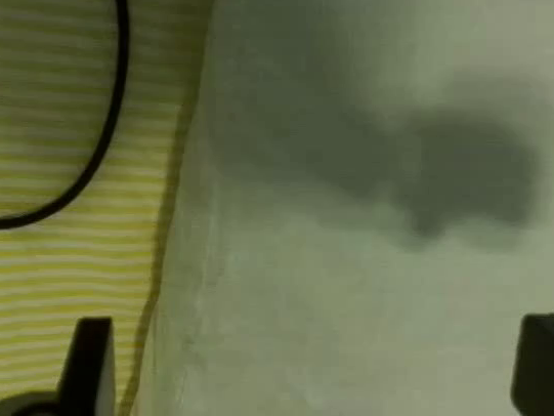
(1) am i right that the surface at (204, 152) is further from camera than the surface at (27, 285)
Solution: no
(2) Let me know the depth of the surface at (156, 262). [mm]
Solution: 378 millimetres
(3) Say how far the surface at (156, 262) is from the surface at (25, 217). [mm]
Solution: 73 millimetres
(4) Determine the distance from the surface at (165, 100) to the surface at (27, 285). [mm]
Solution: 112 millimetres
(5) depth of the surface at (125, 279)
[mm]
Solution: 374 millimetres
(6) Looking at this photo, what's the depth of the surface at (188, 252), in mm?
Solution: 322 millimetres
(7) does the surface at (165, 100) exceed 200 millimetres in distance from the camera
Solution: yes
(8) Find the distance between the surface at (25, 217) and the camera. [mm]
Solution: 336 millimetres
